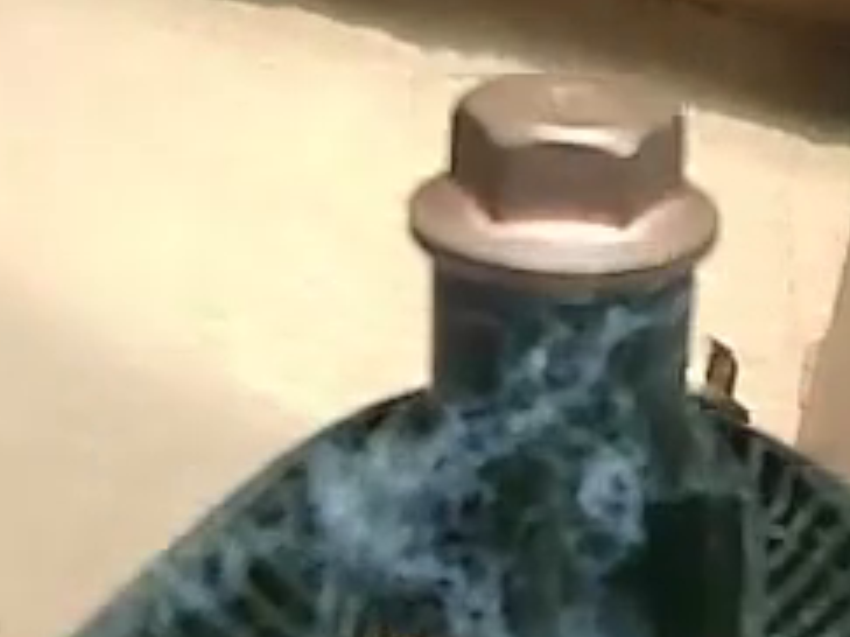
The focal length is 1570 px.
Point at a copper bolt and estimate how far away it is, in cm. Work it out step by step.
Position in the image: (564, 183)
Opposite edges: (441, 173), (692, 188)
Span in pixels = √((692 − 441)² + (188 − 173)²) = 251 px
Actual span ≈ 1.7 cm
Distance from the camera = focal length × actual span / span in pixels = 1570 × 1.7 / 251 = 10.6 cm
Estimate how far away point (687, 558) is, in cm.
11.3
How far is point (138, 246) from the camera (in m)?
0.209
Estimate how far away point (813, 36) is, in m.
0.232
